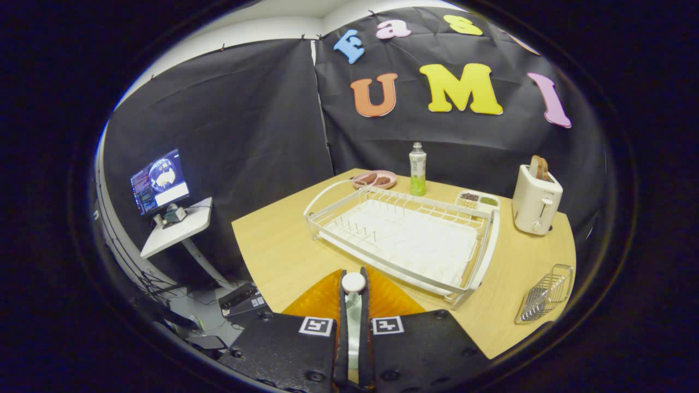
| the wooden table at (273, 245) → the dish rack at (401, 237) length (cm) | 32.9 |
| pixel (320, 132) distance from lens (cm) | 107.5 |
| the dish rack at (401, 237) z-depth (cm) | 40.5 |
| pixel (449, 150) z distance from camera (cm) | 69.7 |
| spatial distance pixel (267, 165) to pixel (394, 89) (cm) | 84.0 |
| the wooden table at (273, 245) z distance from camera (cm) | 41.6 |
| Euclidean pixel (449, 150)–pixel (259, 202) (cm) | 104.5 |
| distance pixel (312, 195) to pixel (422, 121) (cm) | 65.4 |
